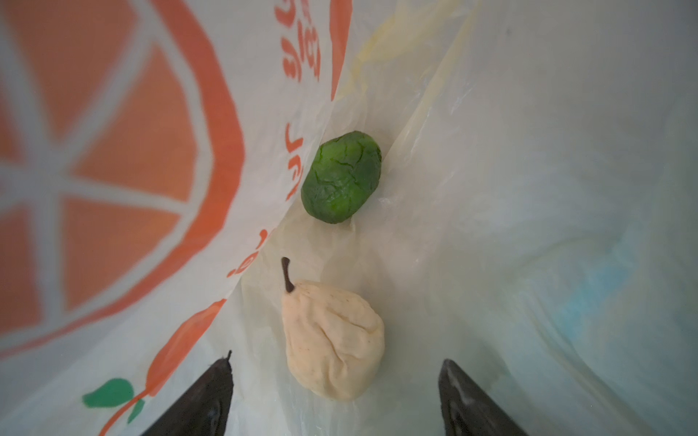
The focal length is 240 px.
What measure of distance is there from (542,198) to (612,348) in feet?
0.314

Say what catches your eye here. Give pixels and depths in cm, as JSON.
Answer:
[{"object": "dark green fruit", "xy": [342, 177], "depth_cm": 20.2}, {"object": "beige pear", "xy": [332, 339], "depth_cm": 18.0}]

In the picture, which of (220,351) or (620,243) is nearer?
(620,243)

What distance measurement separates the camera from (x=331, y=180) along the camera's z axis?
20.3 cm

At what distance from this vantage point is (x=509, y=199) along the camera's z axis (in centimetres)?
18.5

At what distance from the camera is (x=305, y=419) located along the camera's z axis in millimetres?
213

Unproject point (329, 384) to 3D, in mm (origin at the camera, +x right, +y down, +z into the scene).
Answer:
(-8, 107, 175)

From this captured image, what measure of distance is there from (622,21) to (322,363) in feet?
1.052

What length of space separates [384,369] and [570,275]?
146 mm

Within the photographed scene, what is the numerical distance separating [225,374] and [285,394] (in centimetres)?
16.5

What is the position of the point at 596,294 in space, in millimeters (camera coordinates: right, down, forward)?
(166, 42, 159)

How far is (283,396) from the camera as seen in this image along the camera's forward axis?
22.5 cm

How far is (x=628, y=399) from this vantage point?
0.476 ft

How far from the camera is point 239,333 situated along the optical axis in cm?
25.5

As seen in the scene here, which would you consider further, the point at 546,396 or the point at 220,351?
the point at 220,351

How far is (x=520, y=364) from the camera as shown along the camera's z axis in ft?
0.542

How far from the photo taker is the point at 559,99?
0.610 ft

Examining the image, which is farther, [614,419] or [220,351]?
[220,351]
